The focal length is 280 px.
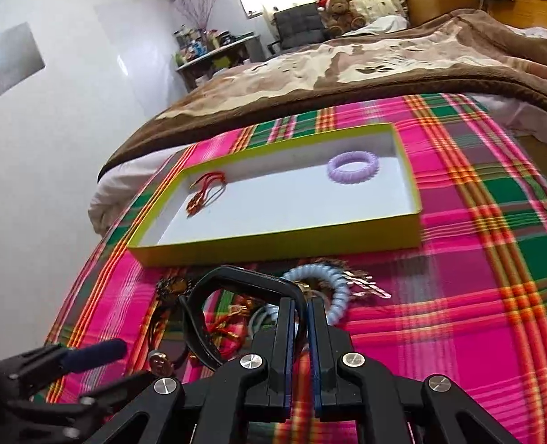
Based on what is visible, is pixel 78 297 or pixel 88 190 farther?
pixel 88 190

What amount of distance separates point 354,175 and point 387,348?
0.17m

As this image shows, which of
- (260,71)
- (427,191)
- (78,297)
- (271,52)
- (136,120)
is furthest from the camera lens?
(271,52)

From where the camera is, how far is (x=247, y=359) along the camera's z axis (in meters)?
0.08

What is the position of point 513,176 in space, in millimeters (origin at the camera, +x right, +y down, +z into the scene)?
(223, -48, 186)

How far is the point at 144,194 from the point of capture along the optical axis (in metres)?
0.44

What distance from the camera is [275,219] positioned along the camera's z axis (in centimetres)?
25.9

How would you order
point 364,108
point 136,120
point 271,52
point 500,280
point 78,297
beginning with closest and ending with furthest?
point 500,280, point 78,297, point 364,108, point 136,120, point 271,52

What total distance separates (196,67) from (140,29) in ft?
2.38

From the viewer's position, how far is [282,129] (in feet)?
1.40

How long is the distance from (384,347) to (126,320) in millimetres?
231

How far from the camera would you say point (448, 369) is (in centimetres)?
11.2

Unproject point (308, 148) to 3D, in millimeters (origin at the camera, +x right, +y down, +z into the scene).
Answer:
(39, -85, 307)

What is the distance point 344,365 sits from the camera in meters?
0.07

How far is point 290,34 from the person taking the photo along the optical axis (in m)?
2.10

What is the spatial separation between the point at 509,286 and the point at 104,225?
3.292ft

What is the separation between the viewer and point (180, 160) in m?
0.50

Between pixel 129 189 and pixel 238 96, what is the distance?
1.652ft

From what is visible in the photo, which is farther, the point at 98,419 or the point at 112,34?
the point at 112,34

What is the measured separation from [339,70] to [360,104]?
2.145ft

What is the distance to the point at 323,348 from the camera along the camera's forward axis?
0.269 ft

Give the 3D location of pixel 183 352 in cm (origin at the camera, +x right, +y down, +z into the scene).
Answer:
(-7.0, 9.8, 18.6)
